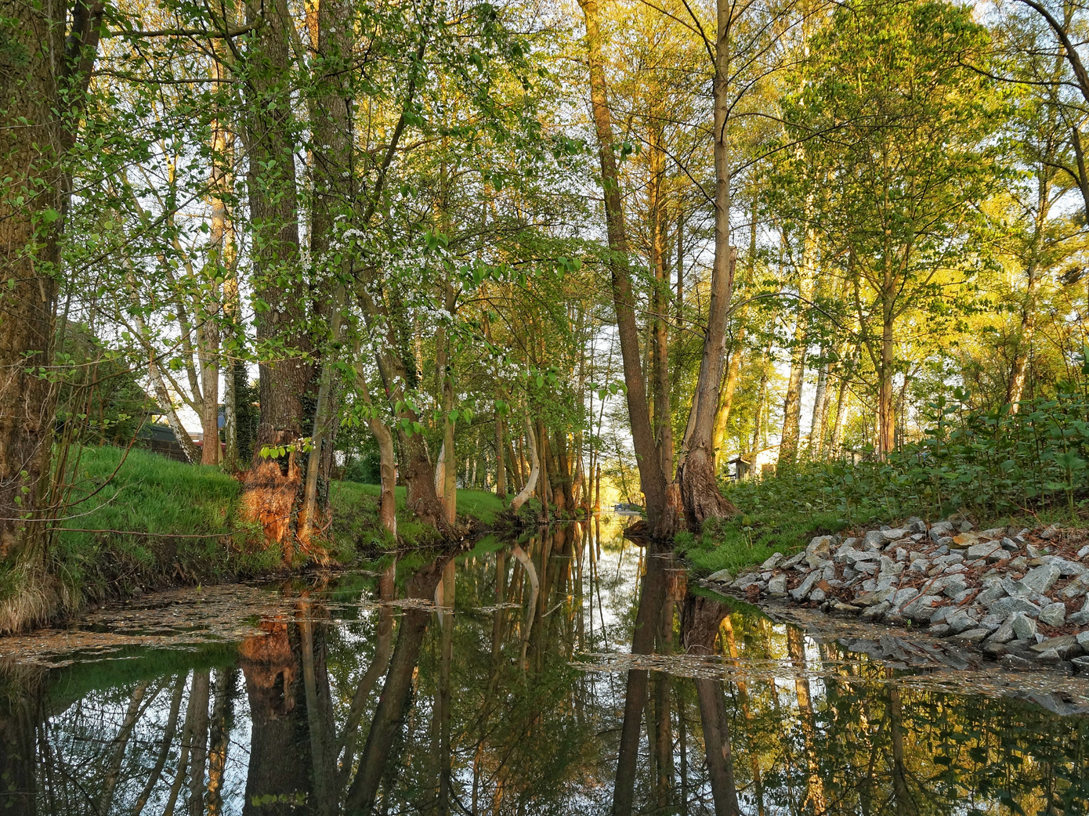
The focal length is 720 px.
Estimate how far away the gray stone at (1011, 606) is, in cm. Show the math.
Edges: (988, 608), (1039, 606)
Physical span ≈ 35.7 cm
Span in the image = √((1039 - 988)² + (608 - 606)²) = 51 px
Distance = focal length × physical span / span in the image = 720 × 35.7 / 51 = 504.0 cm
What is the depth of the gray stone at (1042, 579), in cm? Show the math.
Edges: (1054, 565), (1031, 589)
Physical span ≈ 24.2 cm
Span in the image = √((1054 - 1031)² + (589 - 565)²) = 33 px
Distance = focal length × physical span / span in the image = 720 × 24.2 / 33 = 528.0 cm
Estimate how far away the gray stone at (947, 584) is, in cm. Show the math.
Edges: (921, 592), (967, 585)
Physical span ≈ 38.0 cm
Span in the image = √((967 - 921)² + (592 - 585)²) = 47 px
Distance = focal length × physical span / span in the image = 720 × 38.0 / 47 = 582.1 cm
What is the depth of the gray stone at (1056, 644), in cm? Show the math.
Edges: (1032, 645), (1073, 643)
Physical span ≈ 26.0 cm
Span in the image = √((1073 - 1032)² + (645 - 643)²) = 41 px
Distance = focal length × physical span / span in the image = 720 × 26.0 / 41 = 456.6 cm
